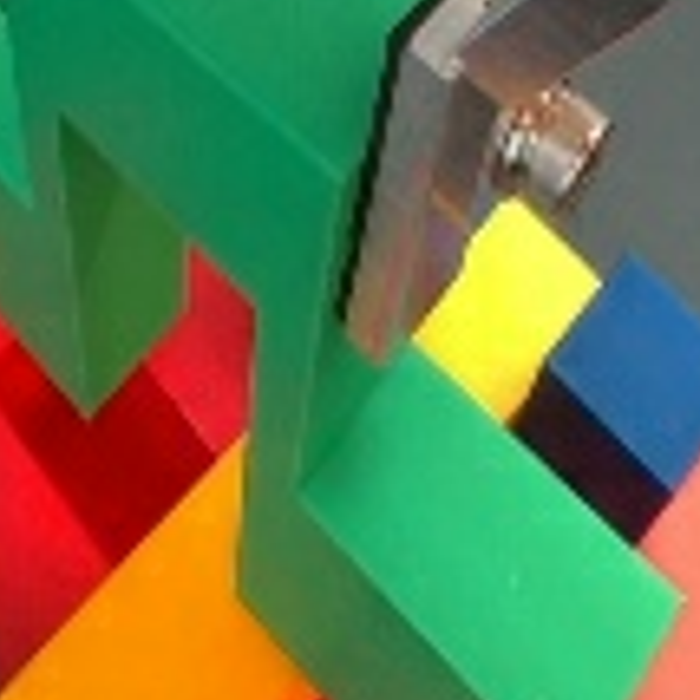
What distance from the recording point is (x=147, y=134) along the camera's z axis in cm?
14.0

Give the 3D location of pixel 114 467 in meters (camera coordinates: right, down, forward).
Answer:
(-0.069, 0.026, 0.295)

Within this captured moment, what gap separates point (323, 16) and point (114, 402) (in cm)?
16.9

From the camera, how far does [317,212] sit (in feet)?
0.405

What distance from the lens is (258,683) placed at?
20.1 centimetres

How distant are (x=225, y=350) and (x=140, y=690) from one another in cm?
8.6

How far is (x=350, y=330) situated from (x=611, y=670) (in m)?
0.058

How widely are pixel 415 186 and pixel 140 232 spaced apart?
9.2 centimetres

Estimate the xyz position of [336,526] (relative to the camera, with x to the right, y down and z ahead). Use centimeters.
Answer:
(-0.3, 2.1, 16.4)

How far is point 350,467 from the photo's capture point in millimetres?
170

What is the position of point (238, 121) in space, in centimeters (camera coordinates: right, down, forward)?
(-1.4, -2.1, 12.5)

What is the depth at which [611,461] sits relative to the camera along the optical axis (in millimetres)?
212

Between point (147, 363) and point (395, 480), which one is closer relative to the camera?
point (395, 480)

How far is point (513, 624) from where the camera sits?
0.532 feet

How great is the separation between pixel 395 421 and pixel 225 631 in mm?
54

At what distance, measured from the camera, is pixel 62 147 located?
0.530ft

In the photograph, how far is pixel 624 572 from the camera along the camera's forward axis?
0.555 feet

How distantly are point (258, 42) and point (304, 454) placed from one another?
0.051m

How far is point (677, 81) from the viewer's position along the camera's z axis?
16.21 inches
